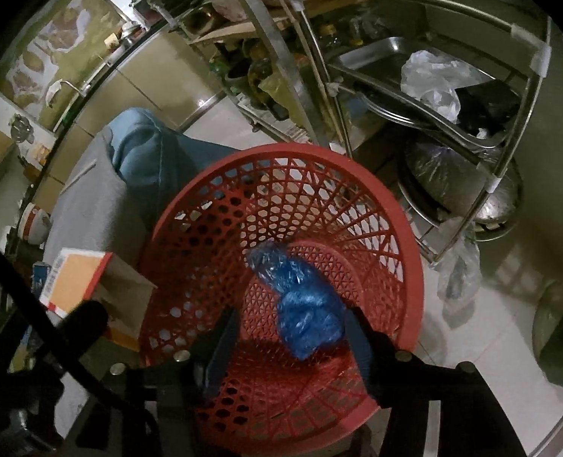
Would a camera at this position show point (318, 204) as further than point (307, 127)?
No

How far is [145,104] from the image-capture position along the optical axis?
3.722 feet

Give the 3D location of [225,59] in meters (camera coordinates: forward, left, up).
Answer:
(1.069, 0.331, 1.006)

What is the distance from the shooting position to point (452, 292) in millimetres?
341

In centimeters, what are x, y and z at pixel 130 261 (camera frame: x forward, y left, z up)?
(18.2, 14.2, -2.8)

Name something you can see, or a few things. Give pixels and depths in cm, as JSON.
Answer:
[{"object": "crumpled blue plastic wrapper", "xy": [301, 304], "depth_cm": 19.9}, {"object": "basket", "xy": [218, 195], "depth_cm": 22.7}]

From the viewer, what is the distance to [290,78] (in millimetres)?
359

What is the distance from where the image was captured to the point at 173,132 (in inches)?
11.81

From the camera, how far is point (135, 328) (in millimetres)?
103

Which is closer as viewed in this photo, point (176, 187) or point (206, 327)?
point (206, 327)

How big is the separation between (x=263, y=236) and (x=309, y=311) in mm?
114

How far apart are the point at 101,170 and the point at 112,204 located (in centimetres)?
7.9

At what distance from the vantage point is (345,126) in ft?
1.505

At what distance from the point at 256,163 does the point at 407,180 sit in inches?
16.31

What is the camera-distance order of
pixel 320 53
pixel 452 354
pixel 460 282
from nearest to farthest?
pixel 320 53
pixel 460 282
pixel 452 354

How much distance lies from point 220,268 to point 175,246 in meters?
0.065

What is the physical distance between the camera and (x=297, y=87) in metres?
0.378

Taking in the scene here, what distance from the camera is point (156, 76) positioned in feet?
3.431
